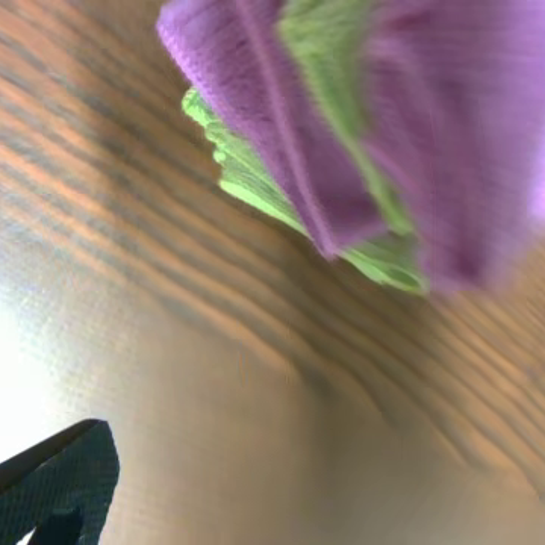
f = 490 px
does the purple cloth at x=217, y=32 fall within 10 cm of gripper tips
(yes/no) No.
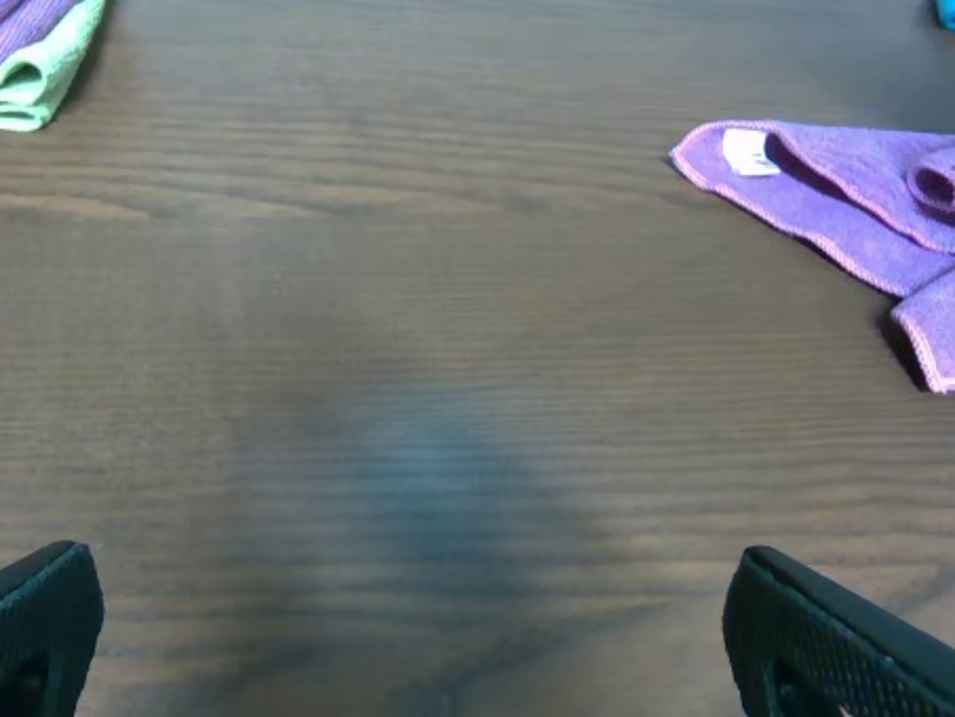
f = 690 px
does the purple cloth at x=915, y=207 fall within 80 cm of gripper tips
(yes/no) Yes.
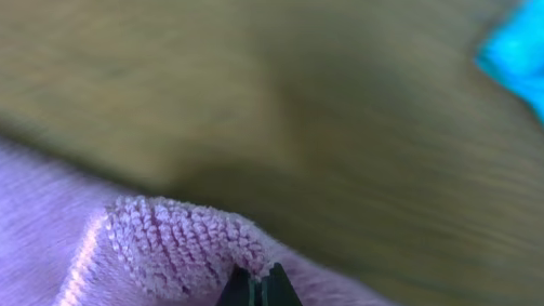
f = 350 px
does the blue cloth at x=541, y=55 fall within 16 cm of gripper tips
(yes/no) No.
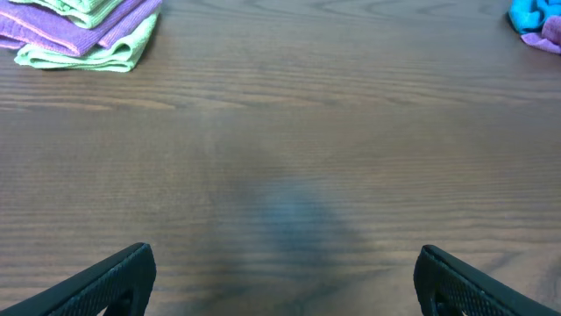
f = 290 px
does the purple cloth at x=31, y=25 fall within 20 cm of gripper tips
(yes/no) No.
